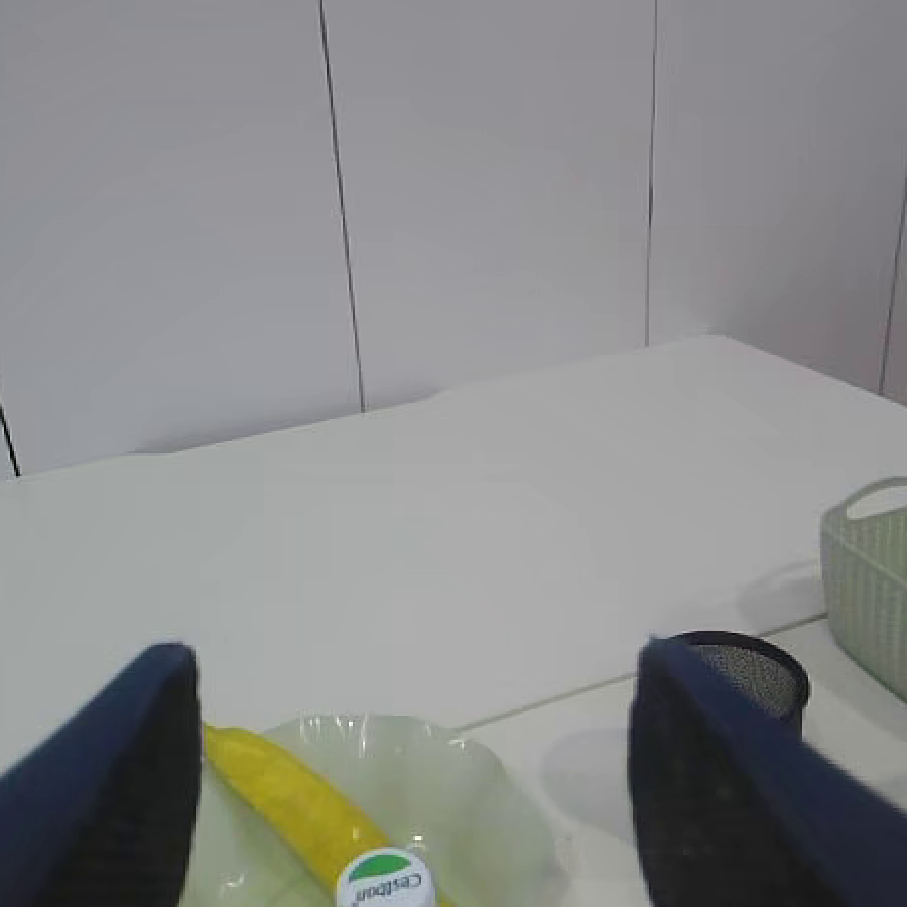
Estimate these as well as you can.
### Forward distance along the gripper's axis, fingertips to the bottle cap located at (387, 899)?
14.3 cm

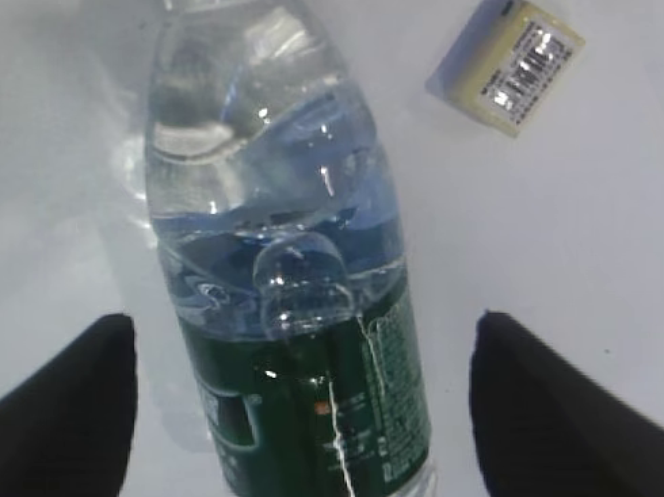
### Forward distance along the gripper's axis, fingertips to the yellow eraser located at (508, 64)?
7.6 cm

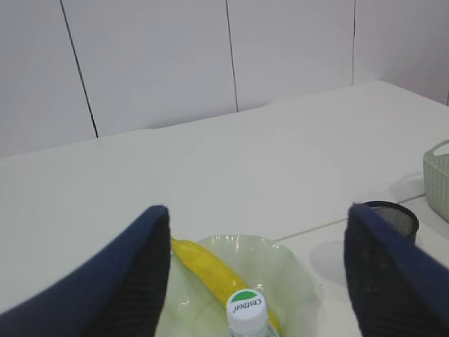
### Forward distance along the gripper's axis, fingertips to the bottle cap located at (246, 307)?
14.5 cm

